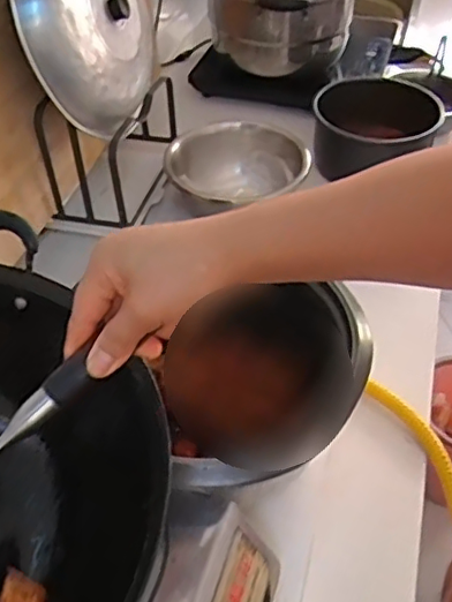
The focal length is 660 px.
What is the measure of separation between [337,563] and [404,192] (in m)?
0.509

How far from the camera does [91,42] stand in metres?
0.772

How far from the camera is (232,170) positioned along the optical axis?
3.424ft

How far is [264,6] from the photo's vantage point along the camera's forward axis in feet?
3.378

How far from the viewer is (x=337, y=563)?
723 millimetres

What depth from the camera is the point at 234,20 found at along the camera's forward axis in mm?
1103

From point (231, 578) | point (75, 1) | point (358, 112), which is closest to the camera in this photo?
point (231, 578)

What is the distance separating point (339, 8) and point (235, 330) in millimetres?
749

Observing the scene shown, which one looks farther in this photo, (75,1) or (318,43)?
(318,43)

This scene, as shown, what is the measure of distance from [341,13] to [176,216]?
1.624 ft

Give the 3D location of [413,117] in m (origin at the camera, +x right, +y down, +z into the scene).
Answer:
(0.314, -0.308, 1.083)

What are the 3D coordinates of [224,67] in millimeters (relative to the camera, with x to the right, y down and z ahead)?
(-3, -452, 1240)

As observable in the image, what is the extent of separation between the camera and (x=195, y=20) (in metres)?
1.658

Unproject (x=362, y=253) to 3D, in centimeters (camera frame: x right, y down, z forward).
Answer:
(7.4, -2.6, 35.8)

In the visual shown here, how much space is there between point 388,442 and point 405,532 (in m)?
0.091

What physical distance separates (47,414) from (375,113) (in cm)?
85.5

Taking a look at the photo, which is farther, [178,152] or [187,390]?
[178,152]

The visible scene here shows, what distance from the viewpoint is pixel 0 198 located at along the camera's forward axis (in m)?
0.793

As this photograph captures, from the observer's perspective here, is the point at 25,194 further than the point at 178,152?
No

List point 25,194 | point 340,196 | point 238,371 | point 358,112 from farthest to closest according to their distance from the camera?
point 358,112 > point 25,194 > point 238,371 > point 340,196

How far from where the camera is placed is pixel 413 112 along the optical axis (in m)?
1.077

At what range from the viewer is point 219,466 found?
0.534 meters

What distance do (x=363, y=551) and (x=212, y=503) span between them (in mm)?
238
